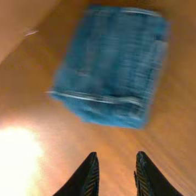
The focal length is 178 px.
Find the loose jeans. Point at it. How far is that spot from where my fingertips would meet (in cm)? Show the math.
Where the fingertips would meet: pixel (117, 160), depth ≈ 9.5 cm
Loose jeans: pixel (110, 65), depth ≈ 35.5 cm
Forward = object depth - fingertip depth = 35.5 - 9.5 = 26.0 cm
Right of the fingertips ≈ -1.6 cm
Down from the fingertips ≈ -9.9 cm
Straight-line distance = sqrt(forward^2 + right^2 + down^2) = sqrt(26.0^2 + (-1.6)^2 + (-9.9)^2) = 27.9 cm
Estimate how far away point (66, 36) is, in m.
0.441
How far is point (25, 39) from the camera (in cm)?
46.1
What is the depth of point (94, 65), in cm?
36.3
